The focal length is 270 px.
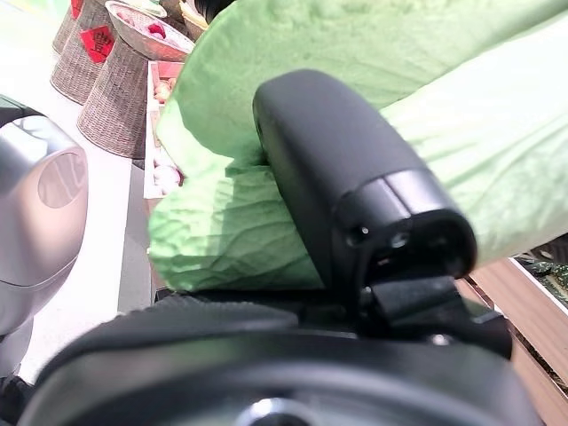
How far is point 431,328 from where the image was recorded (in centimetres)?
5.4

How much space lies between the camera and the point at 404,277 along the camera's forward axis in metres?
0.059

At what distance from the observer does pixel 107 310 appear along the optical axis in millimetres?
754

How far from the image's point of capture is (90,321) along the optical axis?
2.327 ft

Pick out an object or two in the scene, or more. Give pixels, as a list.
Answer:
- green leaves (444,133)
